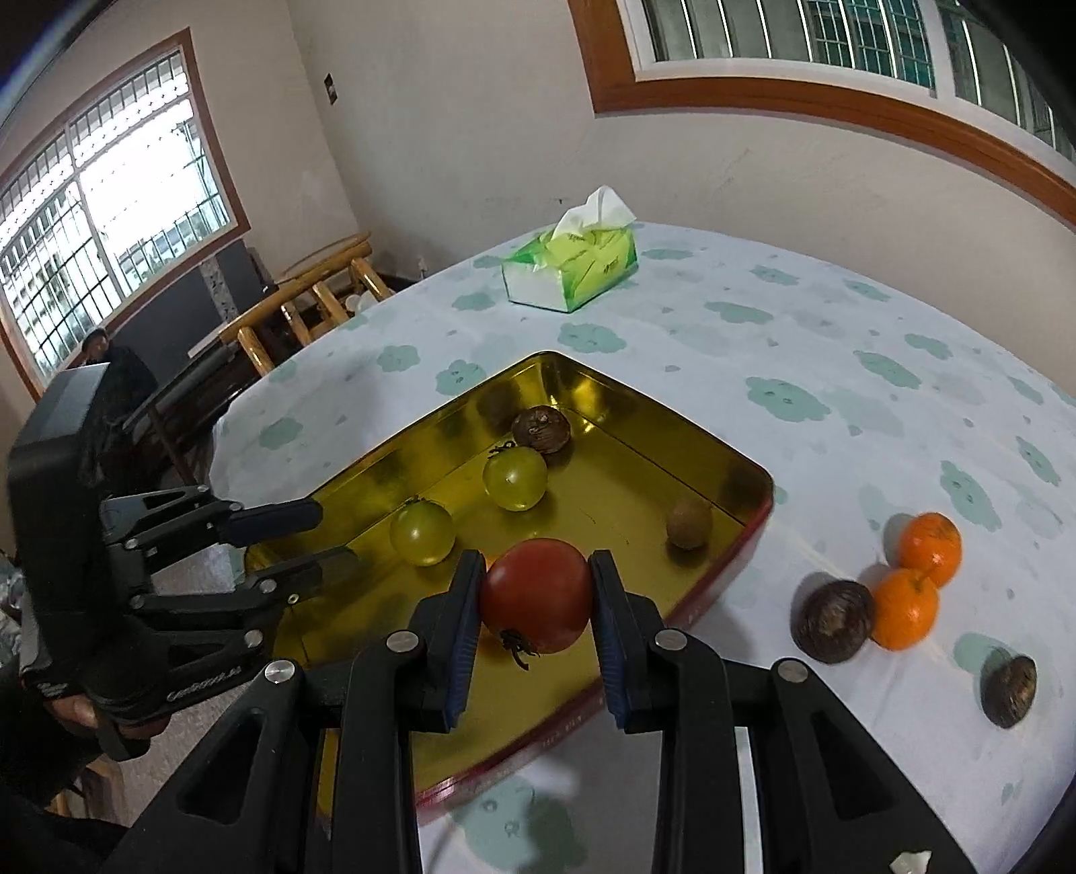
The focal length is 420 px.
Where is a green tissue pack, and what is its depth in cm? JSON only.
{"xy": [572, 266], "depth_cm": 38.0}
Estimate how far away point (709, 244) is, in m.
0.490
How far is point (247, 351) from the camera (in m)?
0.691
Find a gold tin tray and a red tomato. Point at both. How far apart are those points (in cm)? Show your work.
Gold tin tray: pixel (680, 438), depth: about 20.4 cm
Red tomato: pixel (536, 596), depth: about 10.0 cm
Offset across the image: about 8.6 cm
Depth offset = 20.4 - 10.0 = 10.4 cm
Distance = sqrt(offset across the image^2 + depth offset^2) = sqrt(8.6^2 + 10.4^2) = 13.5 cm
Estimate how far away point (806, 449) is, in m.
0.225
